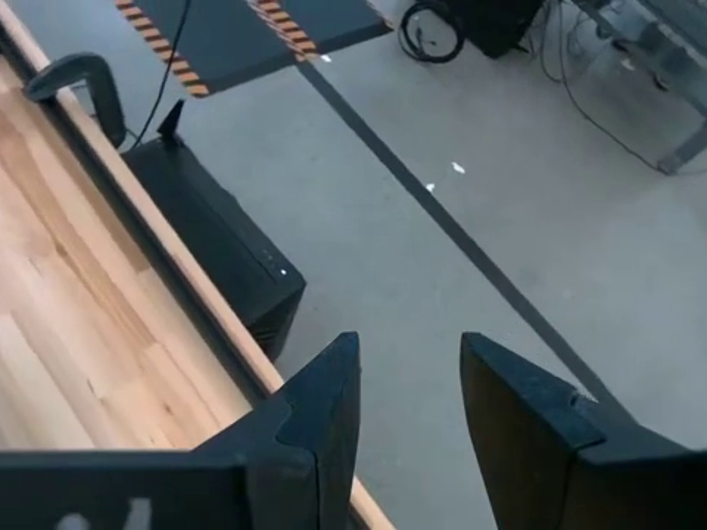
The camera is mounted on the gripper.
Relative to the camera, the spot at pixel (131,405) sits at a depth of 46.4 cm.
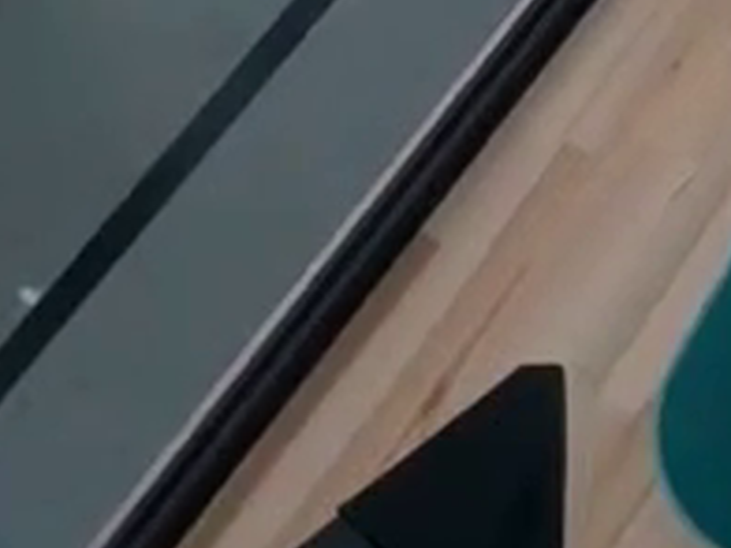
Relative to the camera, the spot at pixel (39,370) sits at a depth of 183.6 cm.
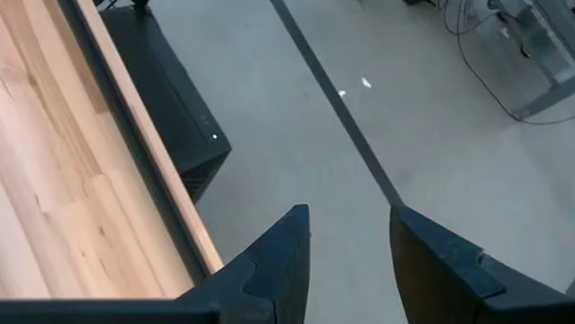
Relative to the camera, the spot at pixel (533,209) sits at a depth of 200.6 cm.
